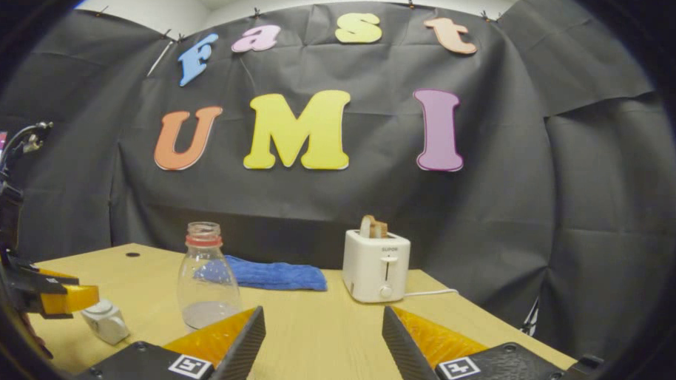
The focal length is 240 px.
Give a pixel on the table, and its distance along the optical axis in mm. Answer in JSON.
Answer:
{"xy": [326, 347], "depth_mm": 278}

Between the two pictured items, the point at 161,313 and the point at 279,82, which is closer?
the point at 161,313

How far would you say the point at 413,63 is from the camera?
765mm

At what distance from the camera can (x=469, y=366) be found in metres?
0.054

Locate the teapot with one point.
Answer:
(105, 321)

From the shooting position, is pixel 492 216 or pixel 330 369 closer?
pixel 330 369

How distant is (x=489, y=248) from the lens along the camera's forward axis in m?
0.663

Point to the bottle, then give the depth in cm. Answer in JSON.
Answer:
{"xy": [208, 282], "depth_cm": 16.2}

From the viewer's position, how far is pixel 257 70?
820mm

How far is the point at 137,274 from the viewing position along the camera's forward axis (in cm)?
43.4

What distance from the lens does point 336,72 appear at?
79.6 centimetres

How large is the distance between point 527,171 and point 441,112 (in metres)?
0.375

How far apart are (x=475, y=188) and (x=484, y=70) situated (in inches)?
21.02

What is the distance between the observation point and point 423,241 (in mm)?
712

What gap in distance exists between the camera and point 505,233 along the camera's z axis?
2.138 ft

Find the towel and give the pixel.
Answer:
(278, 276)

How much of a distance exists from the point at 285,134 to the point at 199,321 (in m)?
0.714

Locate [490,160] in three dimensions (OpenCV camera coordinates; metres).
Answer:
(0.498, -0.127, 0.683)

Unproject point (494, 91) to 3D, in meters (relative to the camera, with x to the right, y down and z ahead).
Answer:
(0.570, -0.434, 0.690)

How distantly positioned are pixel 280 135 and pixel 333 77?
1.009ft
